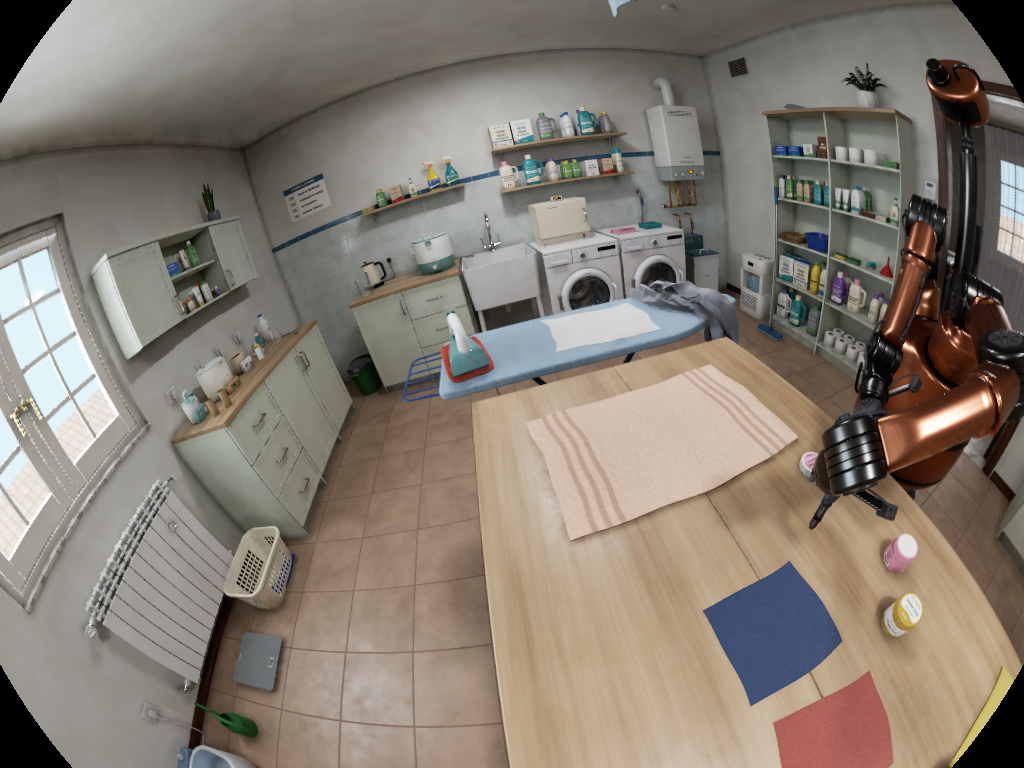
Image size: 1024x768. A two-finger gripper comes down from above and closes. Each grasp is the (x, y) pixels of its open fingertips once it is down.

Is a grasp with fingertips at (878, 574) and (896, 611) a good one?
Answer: No

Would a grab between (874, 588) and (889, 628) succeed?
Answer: No

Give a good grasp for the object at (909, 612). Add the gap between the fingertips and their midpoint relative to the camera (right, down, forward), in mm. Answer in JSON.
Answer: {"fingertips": [[890, 598], [907, 638]], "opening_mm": 76, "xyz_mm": [552, 334, 189]}

